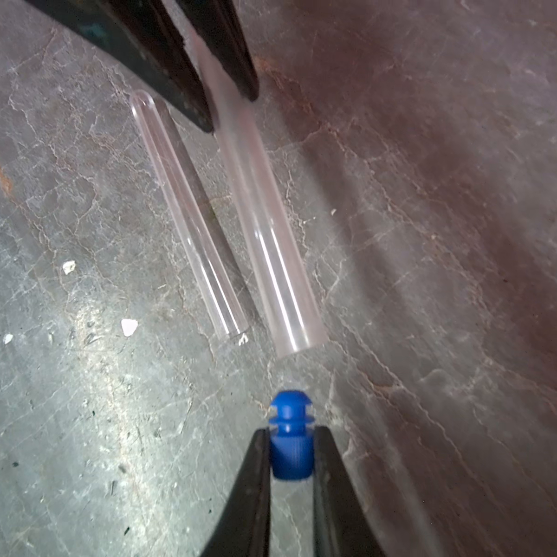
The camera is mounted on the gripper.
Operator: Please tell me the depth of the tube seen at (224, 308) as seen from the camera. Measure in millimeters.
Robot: approx. 161 millimeters
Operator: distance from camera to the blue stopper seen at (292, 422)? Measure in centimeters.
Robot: approx. 8.9 centimeters
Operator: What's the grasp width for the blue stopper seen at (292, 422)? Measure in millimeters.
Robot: approx. 12 millimeters
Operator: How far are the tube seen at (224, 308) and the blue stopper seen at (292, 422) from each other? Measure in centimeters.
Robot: approx. 8.3 centimeters
